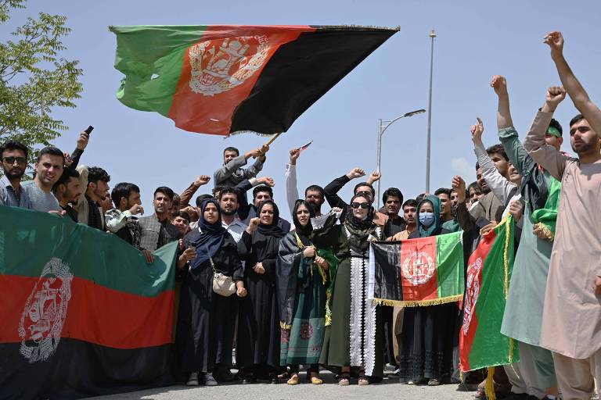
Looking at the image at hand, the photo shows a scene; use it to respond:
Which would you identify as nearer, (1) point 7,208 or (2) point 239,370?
(1) point 7,208

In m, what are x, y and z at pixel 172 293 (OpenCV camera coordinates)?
(-1.46, 1.07, 8.62)

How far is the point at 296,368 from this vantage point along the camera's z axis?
8.60m

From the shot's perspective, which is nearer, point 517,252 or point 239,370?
point 517,252

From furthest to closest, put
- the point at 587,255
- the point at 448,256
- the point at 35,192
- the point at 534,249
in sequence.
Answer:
the point at 448,256 → the point at 35,192 → the point at 534,249 → the point at 587,255

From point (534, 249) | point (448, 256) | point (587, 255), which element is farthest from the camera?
point (448, 256)

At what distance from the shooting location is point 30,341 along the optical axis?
21.1ft

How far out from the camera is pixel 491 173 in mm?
7117

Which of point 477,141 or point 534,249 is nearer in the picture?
point 534,249

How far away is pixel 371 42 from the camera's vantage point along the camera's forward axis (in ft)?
24.6

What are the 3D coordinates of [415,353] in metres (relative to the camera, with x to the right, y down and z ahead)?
(1.25, 1.67, 8.17)

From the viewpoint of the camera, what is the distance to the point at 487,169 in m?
7.10

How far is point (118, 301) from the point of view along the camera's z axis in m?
7.78

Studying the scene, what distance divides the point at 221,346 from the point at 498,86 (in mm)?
4450

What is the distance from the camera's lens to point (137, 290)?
810 centimetres

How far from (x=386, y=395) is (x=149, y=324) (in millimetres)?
2722

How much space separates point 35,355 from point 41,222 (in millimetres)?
1159

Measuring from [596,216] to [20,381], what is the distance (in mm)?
4707

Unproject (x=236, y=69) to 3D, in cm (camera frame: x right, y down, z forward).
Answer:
(-64, -132, 762)

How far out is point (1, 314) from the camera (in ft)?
20.2

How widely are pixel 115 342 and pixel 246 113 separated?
2697mm

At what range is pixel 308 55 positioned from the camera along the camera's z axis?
7.71 m

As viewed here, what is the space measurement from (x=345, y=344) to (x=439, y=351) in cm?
104
